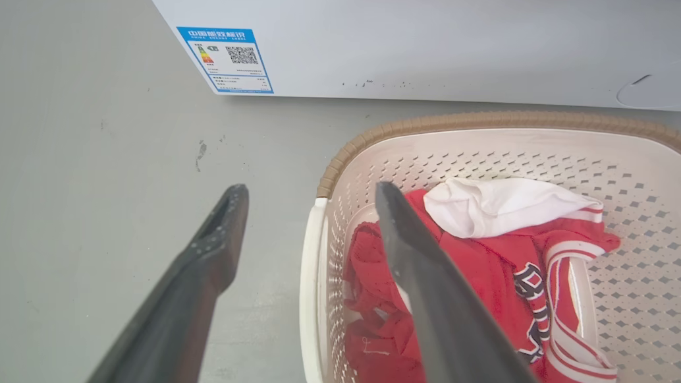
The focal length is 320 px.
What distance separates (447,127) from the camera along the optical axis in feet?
0.847

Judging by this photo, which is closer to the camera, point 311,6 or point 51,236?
point 311,6

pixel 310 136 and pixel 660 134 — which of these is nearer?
pixel 660 134

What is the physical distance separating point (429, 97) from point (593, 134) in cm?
17.0

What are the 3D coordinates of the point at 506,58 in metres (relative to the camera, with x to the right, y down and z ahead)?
(0.162, -0.130, 0.314)

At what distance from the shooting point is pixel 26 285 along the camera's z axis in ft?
1.165

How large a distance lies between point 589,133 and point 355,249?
219 millimetres

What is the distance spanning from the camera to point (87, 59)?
17.32 inches

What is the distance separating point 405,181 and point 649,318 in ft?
0.786

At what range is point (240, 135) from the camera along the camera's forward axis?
411 millimetres

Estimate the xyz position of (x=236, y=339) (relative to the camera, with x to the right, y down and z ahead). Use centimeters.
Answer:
(-10.6, 15.1, 33.3)

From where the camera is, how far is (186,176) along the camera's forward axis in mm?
396

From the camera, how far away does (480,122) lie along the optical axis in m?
0.248

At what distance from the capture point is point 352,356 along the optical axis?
0.313 metres

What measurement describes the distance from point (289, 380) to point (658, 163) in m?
0.377

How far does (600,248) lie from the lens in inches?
12.55

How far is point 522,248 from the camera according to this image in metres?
0.321

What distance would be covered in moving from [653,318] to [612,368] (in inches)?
2.25

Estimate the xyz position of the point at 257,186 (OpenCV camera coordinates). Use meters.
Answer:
(-0.099, -0.007, 0.388)

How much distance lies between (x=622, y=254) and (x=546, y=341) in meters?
0.113

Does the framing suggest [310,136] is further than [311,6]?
Yes
